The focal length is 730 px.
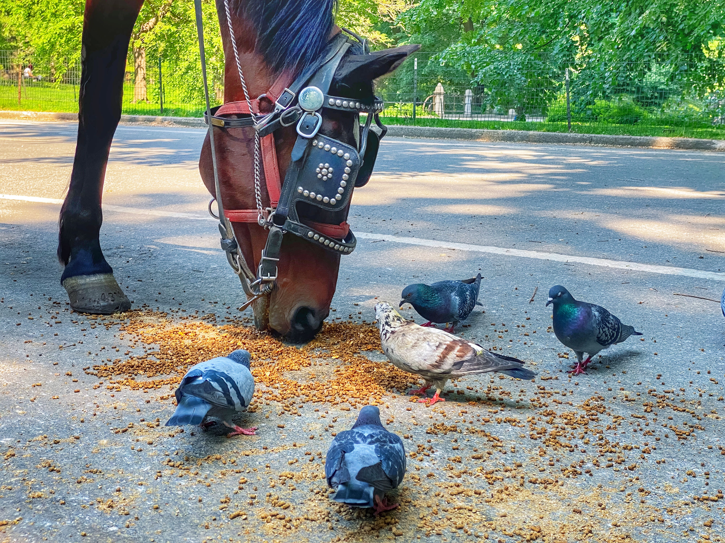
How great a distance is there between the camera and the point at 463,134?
58.8 ft

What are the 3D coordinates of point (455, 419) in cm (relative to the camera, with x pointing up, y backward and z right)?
(-59, -287, 37)

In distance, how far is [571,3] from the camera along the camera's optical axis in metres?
19.7

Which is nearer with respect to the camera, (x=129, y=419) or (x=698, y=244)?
(x=129, y=419)

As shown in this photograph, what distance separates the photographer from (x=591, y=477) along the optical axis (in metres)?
2.42

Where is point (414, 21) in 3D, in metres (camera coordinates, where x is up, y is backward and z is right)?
(9.94, -28.80, 2.08)

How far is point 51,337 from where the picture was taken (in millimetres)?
3650

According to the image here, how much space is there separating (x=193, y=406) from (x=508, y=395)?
137 centimetres

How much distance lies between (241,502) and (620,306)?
285 centimetres

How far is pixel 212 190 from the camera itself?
3168 mm

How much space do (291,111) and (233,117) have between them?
1.03 feet

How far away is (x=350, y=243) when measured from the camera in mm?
3006

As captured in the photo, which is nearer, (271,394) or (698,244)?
(271,394)

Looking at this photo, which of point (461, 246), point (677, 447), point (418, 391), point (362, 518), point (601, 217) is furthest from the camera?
point (601, 217)

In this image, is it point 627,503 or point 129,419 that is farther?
point 129,419

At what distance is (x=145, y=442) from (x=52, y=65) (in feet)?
102

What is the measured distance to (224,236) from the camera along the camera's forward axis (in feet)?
10.3

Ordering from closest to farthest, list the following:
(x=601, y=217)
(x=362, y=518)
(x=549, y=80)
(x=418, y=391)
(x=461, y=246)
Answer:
(x=362, y=518) → (x=418, y=391) → (x=461, y=246) → (x=601, y=217) → (x=549, y=80)

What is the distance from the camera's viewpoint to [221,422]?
272 centimetres

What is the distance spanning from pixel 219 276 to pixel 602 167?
8069 mm

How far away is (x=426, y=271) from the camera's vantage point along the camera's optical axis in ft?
16.6

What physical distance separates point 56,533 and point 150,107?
1030 inches

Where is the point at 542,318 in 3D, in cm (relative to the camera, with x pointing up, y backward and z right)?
(-27, -420, 104)
